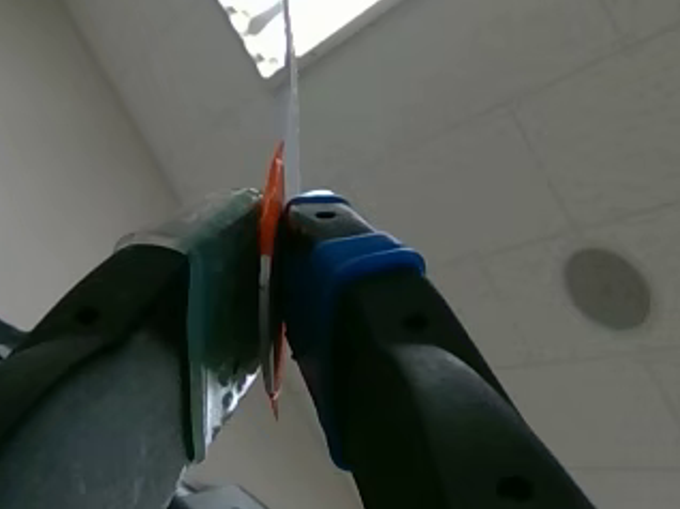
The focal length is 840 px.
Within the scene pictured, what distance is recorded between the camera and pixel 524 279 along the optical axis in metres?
1.714

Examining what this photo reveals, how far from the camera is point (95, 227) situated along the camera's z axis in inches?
97.78

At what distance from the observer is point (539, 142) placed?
1516 millimetres

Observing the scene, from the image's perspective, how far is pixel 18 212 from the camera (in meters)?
2.380

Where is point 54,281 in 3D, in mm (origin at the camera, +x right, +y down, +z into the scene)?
(-818, 74, 2419)

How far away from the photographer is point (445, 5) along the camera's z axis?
4.912 feet

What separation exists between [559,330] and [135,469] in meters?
1.715

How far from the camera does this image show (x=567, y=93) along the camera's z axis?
4.654 ft

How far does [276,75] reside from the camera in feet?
6.373

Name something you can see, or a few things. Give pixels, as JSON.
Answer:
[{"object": "thin white strip", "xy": [289, 9]}]

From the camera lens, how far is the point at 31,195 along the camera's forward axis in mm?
2399

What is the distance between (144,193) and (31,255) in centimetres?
38.0

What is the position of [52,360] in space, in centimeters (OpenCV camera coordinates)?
(-2.7, 1.0, 7.8)

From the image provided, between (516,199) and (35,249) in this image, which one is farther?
(35,249)

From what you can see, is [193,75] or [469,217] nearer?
[469,217]

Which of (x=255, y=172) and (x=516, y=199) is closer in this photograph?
(x=516, y=199)

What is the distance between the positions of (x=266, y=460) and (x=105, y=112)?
1157 mm

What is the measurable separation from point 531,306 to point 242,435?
113.1cm
